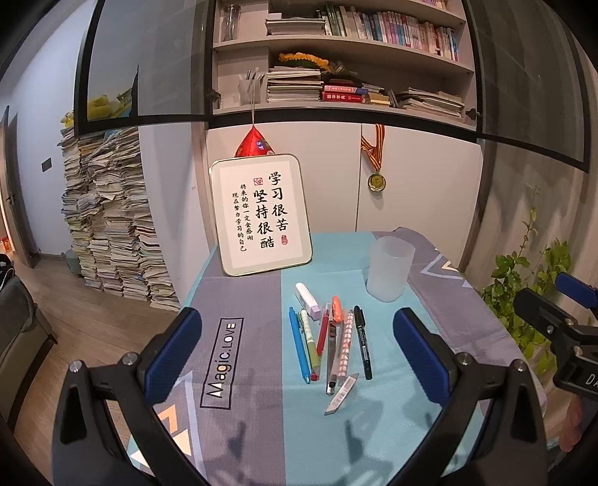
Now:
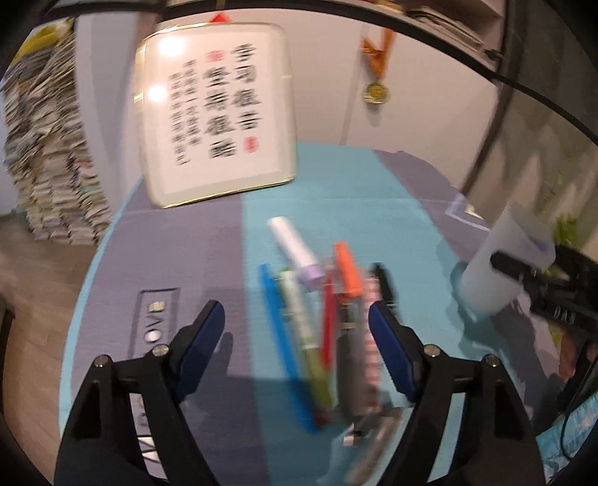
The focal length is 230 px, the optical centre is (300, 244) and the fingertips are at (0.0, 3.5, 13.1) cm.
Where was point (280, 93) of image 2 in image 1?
[299, 206]
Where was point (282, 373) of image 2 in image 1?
[297, 357]
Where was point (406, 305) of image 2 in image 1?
[371, 327]
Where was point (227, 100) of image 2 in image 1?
[267, 212]
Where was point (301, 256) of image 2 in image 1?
[309, 301]
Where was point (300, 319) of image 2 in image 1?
[308, 331]
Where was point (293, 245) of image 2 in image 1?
[306, 296]
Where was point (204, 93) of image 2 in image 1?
[253, 207]
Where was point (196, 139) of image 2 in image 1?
[251, 236]
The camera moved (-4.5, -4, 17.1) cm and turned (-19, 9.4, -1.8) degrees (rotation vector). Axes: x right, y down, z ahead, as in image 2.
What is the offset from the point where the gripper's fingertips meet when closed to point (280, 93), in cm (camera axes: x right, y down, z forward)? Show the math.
In image 1: (299, 206)
Lens distortion: too large to triangulate
Depth ~ 24.7 cm
Right of the camera ~ -2.6 cm
Down from the camera ~ -19.3 cm
From the fingertips = (right, down, depth) - fingertips = (-2.6, -19.3, 24.7) - (0.0, 3.5, 13.1) = (-2.6, -22.8, 11.6) cm
Between the fingers? no
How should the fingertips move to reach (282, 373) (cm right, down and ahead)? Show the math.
In image 1: (297, 357)
Lens distortion: noticeable, but triangulation still works here
Without the rotation = (297, 357) rotated by (19, -9.4, 1.8) degrees = (259, 273)
Shift in y = 273 - 373 = -100 px
Pixels from centre = 273 - 244 = 29 px
Depth = (focal length * move down - pixels from centre * move ahead) / shift = (230 * (-4) - 29 * 17.1) / (-100) = (-920 - 495.9) / (-100) = -1415.9 / (-100) = 14.2 cm
Right of the camera ~ -1.3 cm
Down from the camera ~ 9.1 cm
From the fingertips = (right, down, depth) - fingertips = (-1.3, 9.1, 14.2) - (0.0, 3.5, 13.1) = (-1.3, 5.6, 1.1) cm
Between the fingers? no
